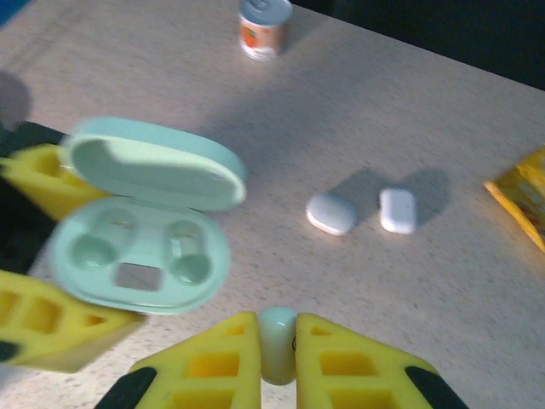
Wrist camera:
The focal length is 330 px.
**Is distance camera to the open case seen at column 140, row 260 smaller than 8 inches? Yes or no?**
Yes.

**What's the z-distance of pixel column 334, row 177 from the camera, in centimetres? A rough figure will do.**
~44 centimetres.

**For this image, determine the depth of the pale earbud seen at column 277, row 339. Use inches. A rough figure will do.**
~3 inches.

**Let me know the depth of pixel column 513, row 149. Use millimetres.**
~477 millimetres.

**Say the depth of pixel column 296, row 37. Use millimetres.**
~544 millimetres.

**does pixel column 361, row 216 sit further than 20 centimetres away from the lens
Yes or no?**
Yes.

